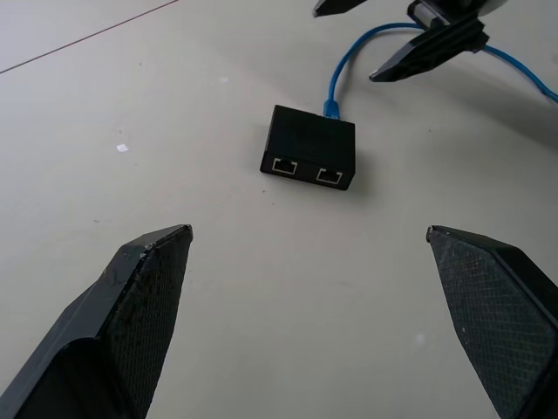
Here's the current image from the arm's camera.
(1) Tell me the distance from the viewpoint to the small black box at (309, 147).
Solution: 20.9 cm
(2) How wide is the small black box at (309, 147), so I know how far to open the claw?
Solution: 5.5 cm
